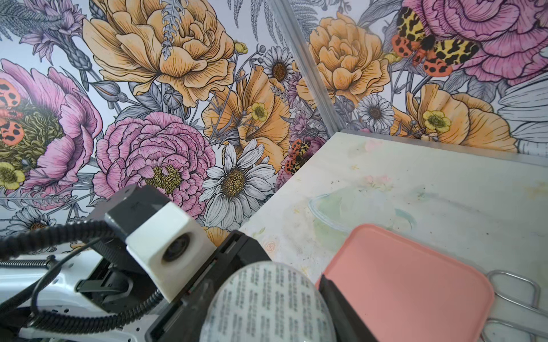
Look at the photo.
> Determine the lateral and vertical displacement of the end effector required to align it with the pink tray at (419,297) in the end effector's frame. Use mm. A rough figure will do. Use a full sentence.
Pointing the fingers straight at the pink tray at (419,297) calls for a shift of 247 millimetres to the right and 215 millimetres down.
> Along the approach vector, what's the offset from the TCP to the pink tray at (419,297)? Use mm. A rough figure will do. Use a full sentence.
The approach depth from the fingertips to the pink tray at (419,297) is about 140 millimetres.
